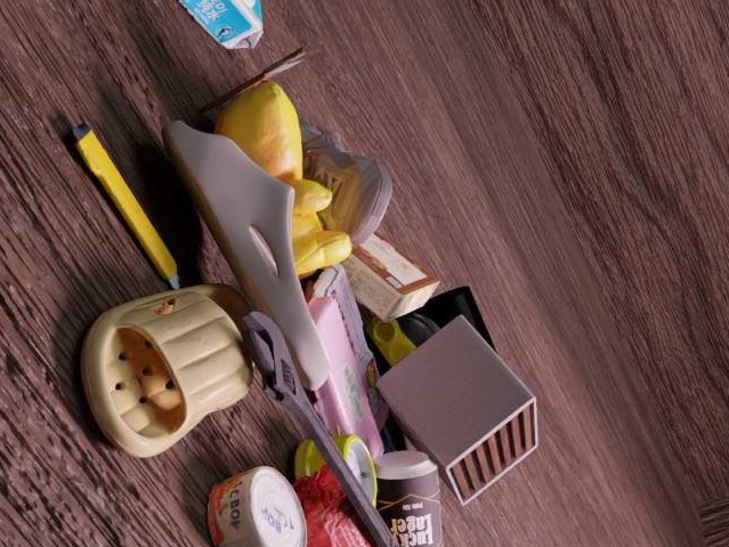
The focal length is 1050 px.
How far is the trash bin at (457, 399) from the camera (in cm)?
115.2
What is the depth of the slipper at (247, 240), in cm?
92.1
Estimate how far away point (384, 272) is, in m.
1.17
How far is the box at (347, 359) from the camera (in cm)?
108.1
